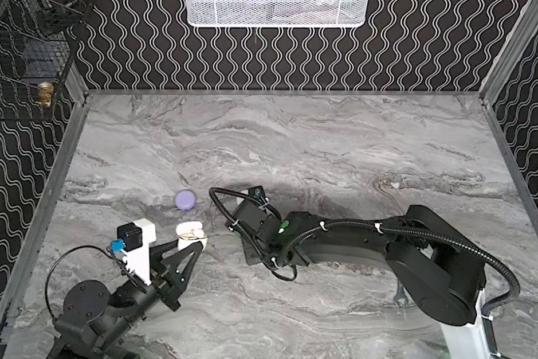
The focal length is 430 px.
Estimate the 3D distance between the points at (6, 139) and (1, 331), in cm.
39.2
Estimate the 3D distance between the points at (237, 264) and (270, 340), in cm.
16.6
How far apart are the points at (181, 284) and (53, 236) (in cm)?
43.9
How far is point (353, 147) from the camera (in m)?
1.119
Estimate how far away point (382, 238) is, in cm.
56.1
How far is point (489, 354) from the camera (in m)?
0.609
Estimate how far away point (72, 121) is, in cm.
123.1
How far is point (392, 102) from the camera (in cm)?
121.6
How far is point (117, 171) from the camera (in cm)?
106.6
